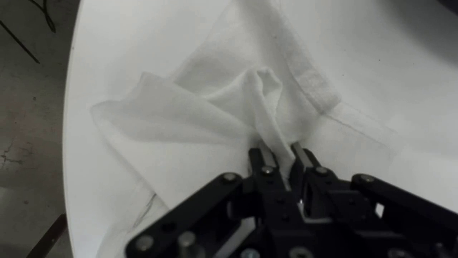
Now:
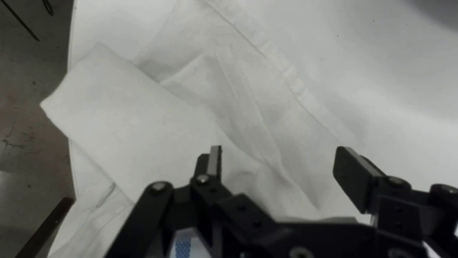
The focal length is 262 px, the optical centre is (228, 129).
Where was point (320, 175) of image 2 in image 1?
hidden
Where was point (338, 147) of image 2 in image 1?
moved
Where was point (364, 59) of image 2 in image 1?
[370, 97]
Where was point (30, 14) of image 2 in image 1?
[33, 31]
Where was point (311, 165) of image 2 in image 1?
hidden
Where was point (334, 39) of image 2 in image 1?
[338, 78]
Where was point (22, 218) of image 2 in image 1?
[18, 235]
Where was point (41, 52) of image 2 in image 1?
[43, 68]
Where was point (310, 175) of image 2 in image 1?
hidden
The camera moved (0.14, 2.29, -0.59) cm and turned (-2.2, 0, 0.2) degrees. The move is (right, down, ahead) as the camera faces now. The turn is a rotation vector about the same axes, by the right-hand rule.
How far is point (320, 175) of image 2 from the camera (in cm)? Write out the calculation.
Match in image 1: hidden, so can't triangulate
Depth ≈ 21.9 cm
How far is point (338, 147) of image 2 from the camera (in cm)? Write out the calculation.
Match in image 1: it moved, so can't triangulate
Depth ≈ 16.5 cm
